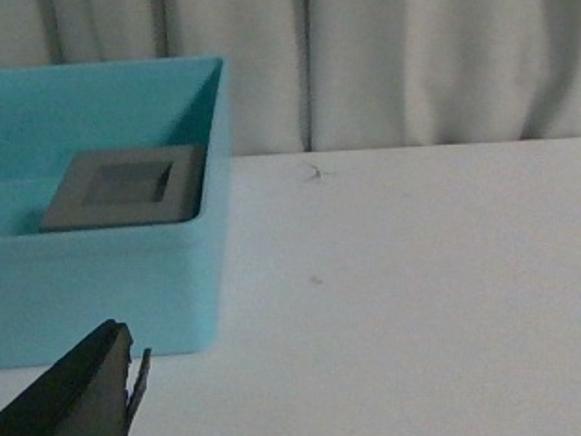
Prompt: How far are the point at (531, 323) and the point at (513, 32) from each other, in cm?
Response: Just about 25.8 cm.

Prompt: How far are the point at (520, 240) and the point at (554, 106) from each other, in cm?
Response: Just about 16.9 cm.

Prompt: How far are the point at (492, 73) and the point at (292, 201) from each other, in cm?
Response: Just about 20.8 cm.

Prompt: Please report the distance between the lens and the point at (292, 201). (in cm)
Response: About 61.1 cm from the camera.

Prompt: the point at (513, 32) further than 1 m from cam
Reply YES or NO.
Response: NO.

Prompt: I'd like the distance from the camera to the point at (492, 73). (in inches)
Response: Somewhere near 24.7 in.

